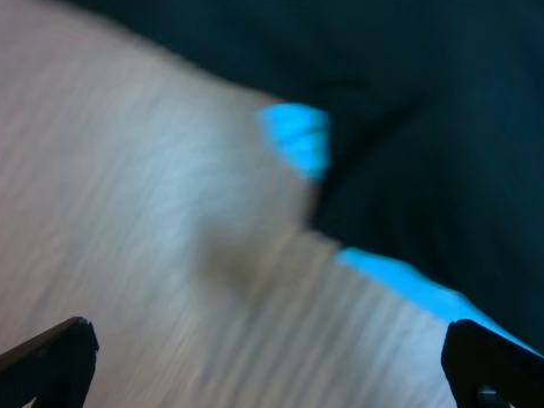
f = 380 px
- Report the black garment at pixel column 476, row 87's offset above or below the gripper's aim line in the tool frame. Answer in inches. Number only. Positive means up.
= 1.8
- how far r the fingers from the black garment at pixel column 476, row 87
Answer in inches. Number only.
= 6.4
